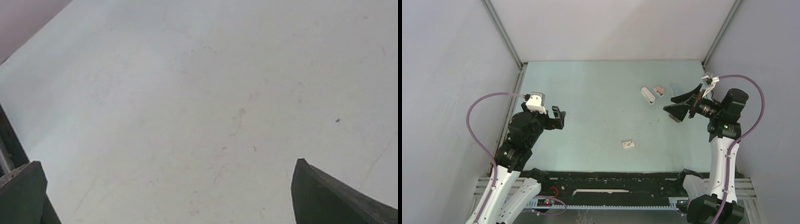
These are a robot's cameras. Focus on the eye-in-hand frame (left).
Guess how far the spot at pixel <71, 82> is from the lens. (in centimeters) Approx. 72.6 centimeters.
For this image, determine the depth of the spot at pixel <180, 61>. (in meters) Approx. 0.643 meters.
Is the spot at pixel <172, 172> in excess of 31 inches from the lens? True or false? False.
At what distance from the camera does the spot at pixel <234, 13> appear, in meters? Approx. 0.652 meters.
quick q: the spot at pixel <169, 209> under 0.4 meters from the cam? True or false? False.
